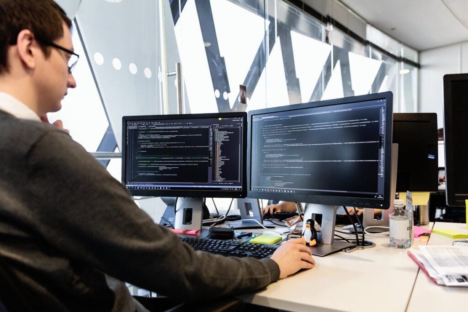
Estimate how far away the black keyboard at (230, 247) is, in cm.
111.5
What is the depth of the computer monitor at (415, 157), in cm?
168.4
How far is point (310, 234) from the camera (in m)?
1.256
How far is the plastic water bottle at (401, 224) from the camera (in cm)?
126.9
